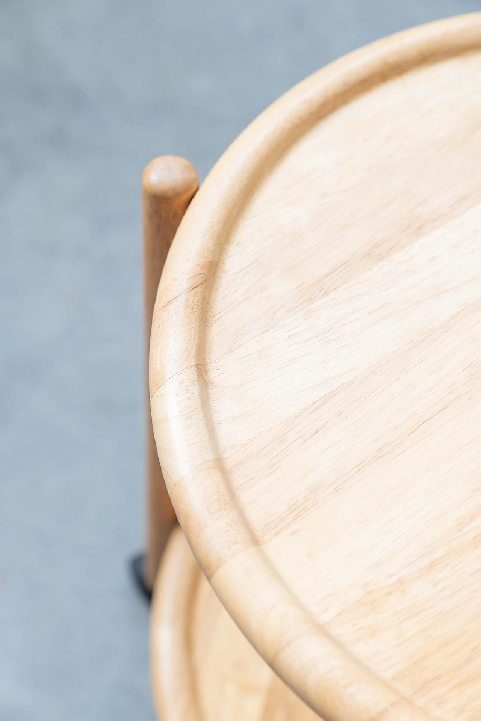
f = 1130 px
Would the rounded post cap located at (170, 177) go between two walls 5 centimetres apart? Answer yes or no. yes
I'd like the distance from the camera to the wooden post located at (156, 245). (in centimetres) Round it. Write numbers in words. seventy-one centimetres
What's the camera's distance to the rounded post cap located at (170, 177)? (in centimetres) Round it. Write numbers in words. sixty-eight centimetres
